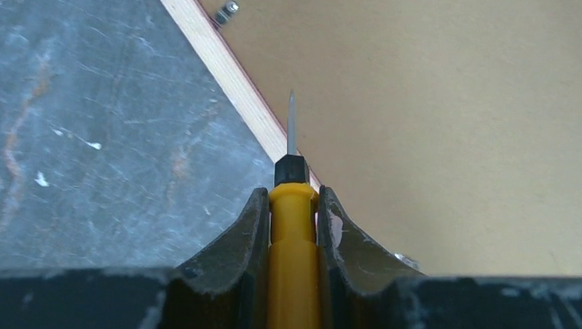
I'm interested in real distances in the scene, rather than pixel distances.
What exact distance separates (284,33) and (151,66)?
0.086 m

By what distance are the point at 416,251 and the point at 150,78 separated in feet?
0.703

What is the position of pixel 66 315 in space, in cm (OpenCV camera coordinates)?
(-1.8, 1.2, 3.2)

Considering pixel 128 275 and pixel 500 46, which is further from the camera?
pixel 500 46

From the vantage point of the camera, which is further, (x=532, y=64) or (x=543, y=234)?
(x=543, y=234)

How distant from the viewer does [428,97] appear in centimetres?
23.6

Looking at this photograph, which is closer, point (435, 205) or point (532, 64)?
point (532, 64)

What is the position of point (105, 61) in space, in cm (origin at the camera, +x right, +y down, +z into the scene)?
(-11.4, -6.4, 23.9)

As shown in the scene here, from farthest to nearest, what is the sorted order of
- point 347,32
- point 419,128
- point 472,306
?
1. point 419,128
2. point 347,32
3. point 472,306

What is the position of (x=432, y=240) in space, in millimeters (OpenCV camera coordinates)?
(100, 54, 275)

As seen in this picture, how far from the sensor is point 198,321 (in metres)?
0.032

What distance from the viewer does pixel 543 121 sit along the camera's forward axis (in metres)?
0.241

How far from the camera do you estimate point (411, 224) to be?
0.886 ft

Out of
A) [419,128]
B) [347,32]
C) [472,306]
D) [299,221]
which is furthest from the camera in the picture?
[419,128]

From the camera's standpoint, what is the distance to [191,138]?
0.257 meters

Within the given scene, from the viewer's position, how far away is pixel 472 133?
0.802ft

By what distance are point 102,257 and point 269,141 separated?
0.514 feet

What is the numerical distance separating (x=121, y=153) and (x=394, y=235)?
194 mm

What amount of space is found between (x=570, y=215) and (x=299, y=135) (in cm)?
20.2

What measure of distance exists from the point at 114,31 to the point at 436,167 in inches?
8.64

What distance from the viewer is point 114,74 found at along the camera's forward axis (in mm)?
242

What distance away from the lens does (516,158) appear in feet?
0.822

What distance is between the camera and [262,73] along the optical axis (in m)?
0.233
